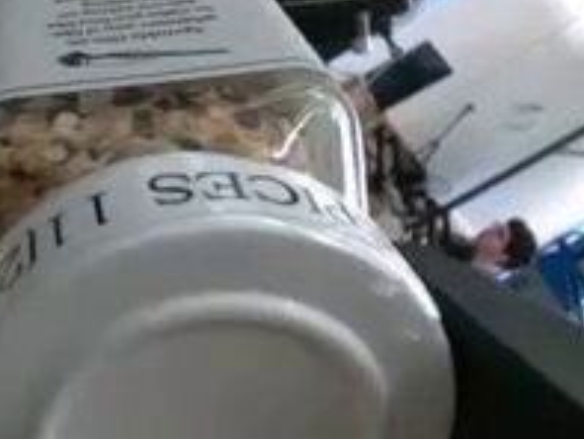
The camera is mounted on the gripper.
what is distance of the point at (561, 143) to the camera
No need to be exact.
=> 4.79 meters.
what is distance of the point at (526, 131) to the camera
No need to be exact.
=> 4.77 meters.
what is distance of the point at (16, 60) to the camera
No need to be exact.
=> 0.11 meters.
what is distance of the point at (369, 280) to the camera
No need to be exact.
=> 0.09 meters.
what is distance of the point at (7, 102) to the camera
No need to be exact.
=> 0.10 meters.
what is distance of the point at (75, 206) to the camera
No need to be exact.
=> 0.09 meters.
